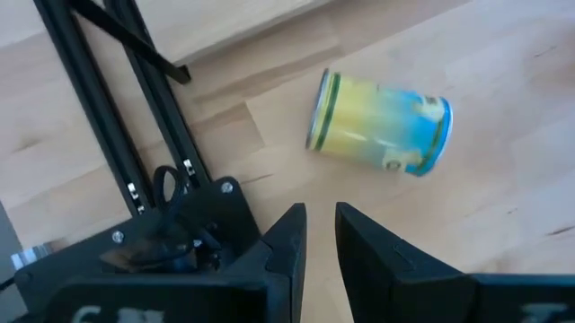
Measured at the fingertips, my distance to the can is 13 cm.
